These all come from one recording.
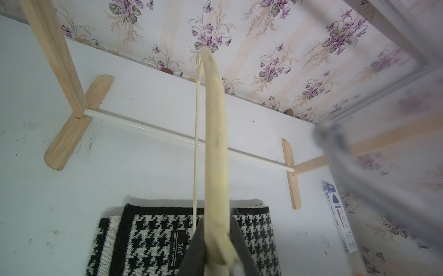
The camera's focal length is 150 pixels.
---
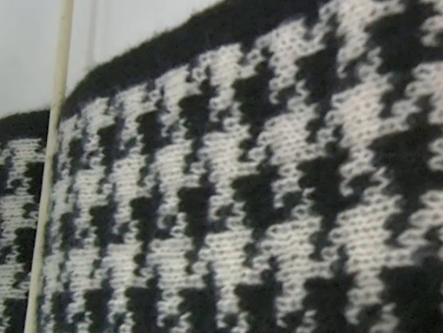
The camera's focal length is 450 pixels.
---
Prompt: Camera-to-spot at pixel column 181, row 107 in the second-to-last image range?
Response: 452 mm

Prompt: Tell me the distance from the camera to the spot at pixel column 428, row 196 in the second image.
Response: 82 mm

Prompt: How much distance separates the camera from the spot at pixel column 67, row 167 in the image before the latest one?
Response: 286 mm

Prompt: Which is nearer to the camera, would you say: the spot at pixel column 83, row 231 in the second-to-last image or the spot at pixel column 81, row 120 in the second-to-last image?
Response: the spot at pixel column 83, row 231 in the second-to-last image

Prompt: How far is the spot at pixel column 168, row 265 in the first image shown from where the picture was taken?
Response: 60 mm

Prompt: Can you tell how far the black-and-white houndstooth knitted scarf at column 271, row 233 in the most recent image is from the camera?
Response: 109 mm

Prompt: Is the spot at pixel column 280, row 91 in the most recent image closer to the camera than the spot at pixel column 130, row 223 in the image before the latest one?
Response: yes

